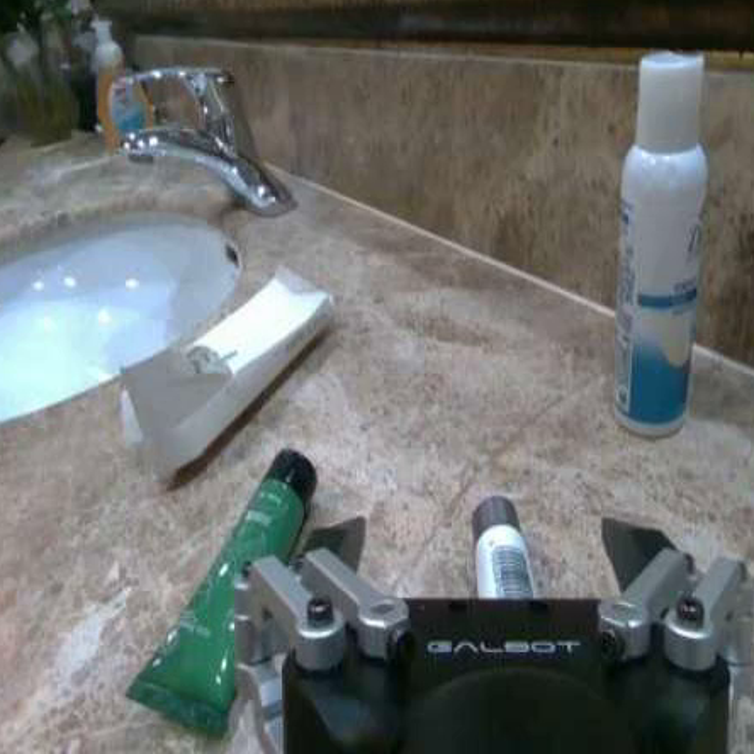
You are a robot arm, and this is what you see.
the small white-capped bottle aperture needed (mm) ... 36
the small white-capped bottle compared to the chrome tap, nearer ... small white-capped bottle
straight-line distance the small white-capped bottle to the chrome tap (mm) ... 542
